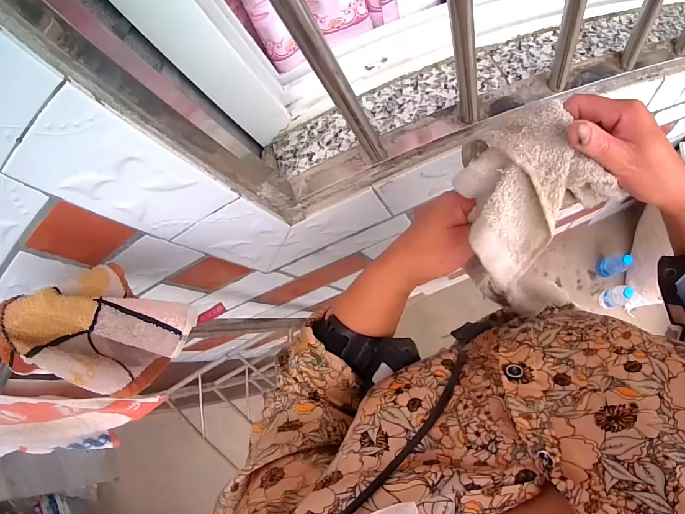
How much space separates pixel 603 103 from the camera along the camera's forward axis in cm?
19.8

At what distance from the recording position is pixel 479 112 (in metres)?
0.363

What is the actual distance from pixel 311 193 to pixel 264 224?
0.203 feet

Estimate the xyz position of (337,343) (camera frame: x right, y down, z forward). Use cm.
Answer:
(-0.6, 7.4, 32.3)

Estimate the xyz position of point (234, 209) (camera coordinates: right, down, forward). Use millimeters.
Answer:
(-106, -45, 357)

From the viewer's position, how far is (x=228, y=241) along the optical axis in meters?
0.418

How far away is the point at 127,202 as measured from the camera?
0.298 meters

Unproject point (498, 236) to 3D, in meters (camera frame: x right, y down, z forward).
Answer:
(0.106, -0.014, 0.245)

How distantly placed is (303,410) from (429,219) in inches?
7.79

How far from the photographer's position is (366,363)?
32.9 centimetres

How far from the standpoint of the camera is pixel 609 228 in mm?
1121

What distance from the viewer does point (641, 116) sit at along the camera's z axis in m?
0.179

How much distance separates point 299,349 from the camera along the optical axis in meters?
0.345

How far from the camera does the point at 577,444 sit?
15.5 centimetres
